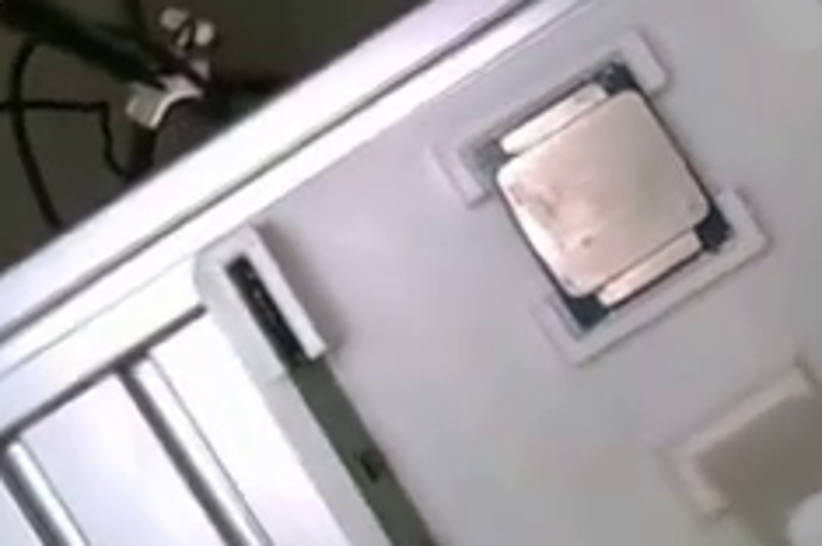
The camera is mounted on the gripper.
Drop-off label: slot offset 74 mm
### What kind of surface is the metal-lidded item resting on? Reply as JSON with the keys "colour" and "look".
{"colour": "pale grey", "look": "smooth and flat with raised brackets"}

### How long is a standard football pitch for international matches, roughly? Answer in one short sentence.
It is roughly 100 to 110 metres long.

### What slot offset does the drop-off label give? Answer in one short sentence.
The label gives a slot offset of 74 mm.

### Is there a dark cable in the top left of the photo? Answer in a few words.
Yes, there is.

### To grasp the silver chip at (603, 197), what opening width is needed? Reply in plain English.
The silver chip at (603, 197): about 0.044m.

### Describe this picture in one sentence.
A computer processor with a shiny metal lid sits in a pale holder with raised corner brackets, next to a slot holding a dark green strip, with metal rails and dark cables nearby.

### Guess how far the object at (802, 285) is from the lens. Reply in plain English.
Around 0.350m.

